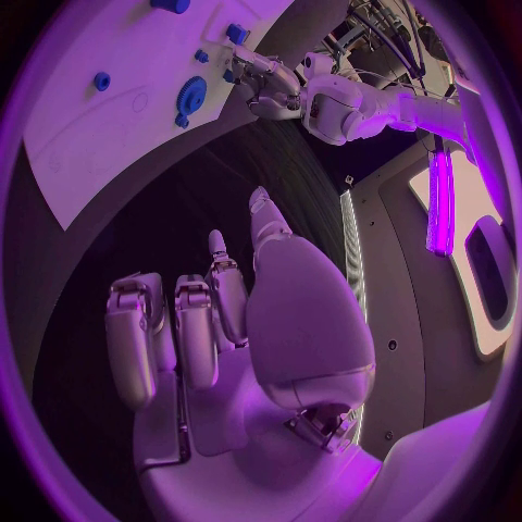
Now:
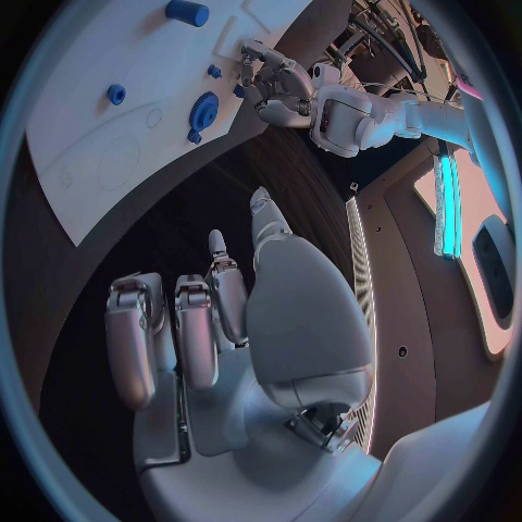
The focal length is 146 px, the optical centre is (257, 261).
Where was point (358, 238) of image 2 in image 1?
[351, 232]
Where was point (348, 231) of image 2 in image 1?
[341, 223]
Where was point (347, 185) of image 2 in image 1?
[342, 178]
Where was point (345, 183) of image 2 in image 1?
[340, 176]
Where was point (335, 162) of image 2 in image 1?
[330, 154]
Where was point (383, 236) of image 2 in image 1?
[376, 230]
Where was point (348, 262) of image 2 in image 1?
[340, 253]
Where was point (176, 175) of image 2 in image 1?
[165, 159]
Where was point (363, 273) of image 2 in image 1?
[356, 267]
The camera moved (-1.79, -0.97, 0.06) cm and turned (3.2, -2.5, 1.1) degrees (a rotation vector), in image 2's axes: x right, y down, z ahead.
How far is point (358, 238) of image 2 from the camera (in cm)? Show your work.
Same point in image 1: (351, 232)
Lens distortion: too large to triangulate
Depth ~ 176.7 cm
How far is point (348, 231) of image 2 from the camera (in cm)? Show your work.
Same point in image 1: (341, 223)
Lens distortion: too large to triangulate
Depth ~ 199.7 cm
